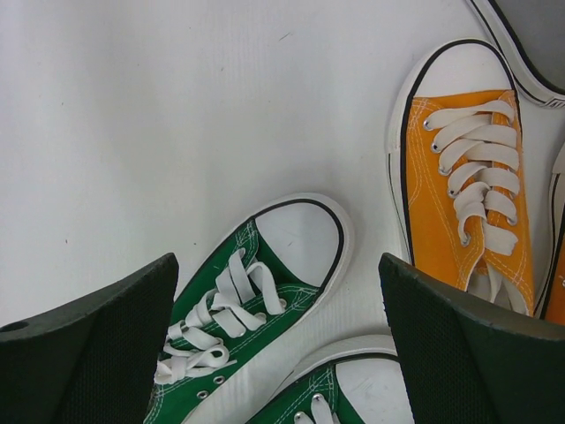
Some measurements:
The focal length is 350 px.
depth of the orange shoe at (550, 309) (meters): 0.226
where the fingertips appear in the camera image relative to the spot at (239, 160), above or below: below
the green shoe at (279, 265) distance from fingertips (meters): 0.100
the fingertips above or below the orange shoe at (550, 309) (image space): above
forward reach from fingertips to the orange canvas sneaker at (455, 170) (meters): 0.085
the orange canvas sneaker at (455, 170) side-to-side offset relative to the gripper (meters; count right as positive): 0.117
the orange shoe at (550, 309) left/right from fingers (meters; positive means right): 0.181
